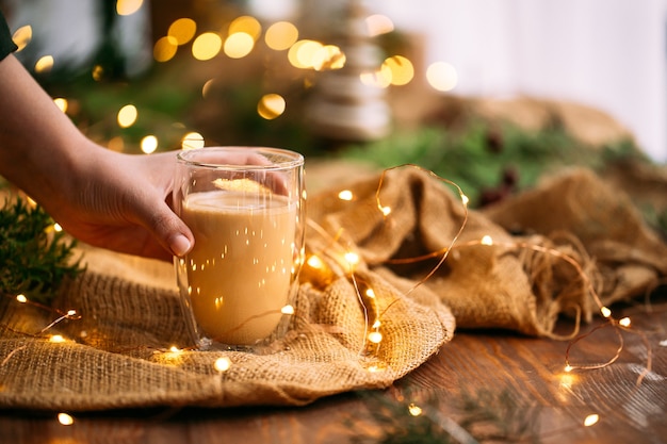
- width (the clear glass cup): 78 millimetres
- the glass rim length: 80 millimetres
- the clear glass cup long side: 125 millimetres
- the clear glass cup distance to camera: 682 millimetres
- the glass rim z distance from camera: 685 millimetres
